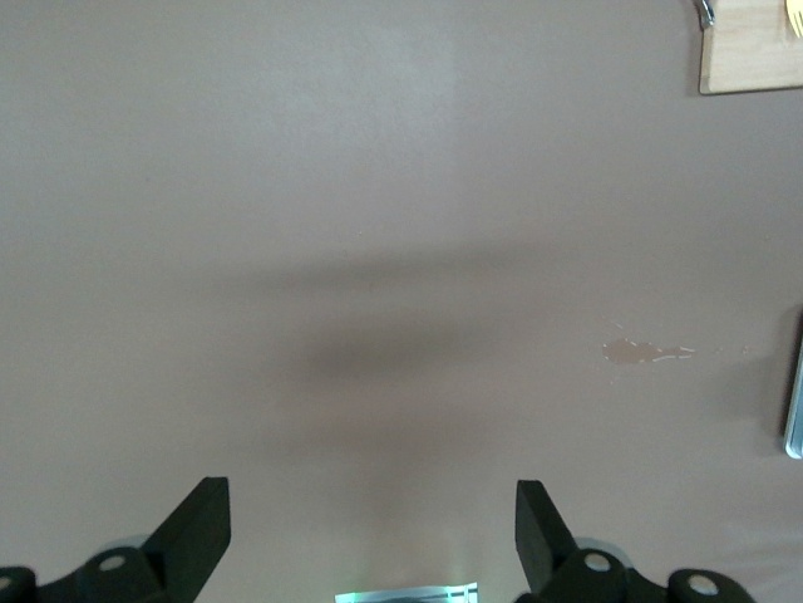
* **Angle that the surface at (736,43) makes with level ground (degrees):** 0
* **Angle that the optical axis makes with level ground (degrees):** 74
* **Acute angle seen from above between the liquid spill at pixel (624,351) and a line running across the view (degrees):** 1
